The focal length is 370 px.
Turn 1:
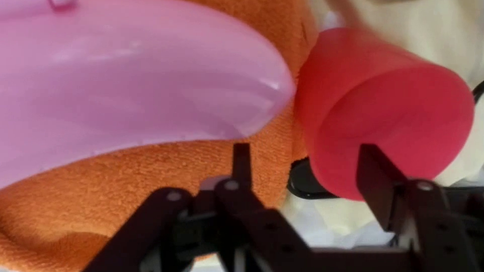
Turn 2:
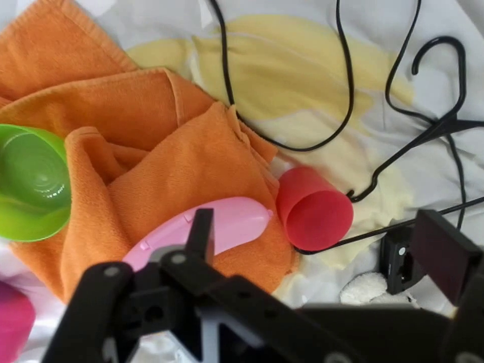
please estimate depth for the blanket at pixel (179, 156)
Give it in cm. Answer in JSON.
{"estimate_cm": 37.1}
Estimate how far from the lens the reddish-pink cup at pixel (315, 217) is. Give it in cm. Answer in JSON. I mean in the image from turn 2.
{"estimate_cm": 39.8}
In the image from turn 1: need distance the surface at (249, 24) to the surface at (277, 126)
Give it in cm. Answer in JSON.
{"estimate_cm": 5.9}
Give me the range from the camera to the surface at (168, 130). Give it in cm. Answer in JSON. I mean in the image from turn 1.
{"estimate_cm": 12.2}
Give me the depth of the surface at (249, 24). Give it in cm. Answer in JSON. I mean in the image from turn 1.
{"estimate_cm": 15.3}
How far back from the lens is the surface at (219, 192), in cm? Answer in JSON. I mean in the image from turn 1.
{"estimate_cm": 12.1}
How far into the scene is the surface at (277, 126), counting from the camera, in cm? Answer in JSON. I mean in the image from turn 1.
{"estimate_cm": 19.2}
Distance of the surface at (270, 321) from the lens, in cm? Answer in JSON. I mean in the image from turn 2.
{"estimate_cm": 8.1}
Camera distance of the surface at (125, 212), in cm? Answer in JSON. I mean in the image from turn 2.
{"estimate_cm": 36.3}
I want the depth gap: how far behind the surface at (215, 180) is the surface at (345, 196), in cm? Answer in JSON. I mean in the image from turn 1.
{"estimate_cm": 4.8}
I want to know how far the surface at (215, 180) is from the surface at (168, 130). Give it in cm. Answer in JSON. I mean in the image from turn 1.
{"estimate_cm": 3.0}
